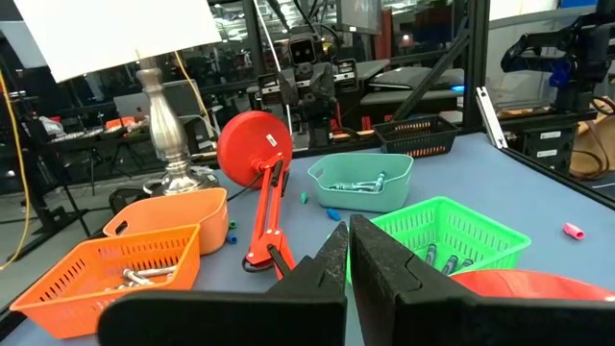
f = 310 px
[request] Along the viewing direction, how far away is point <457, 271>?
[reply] approximately 11.9 in
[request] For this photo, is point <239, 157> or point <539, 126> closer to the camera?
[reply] point <239, 157>
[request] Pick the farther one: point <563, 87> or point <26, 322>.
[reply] point <563, 87>
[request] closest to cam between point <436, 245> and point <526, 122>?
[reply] point <436, 245>
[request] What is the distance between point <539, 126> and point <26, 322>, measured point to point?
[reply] approximately 38.4 in
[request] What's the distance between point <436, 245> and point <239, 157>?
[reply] approximately 14.1 in
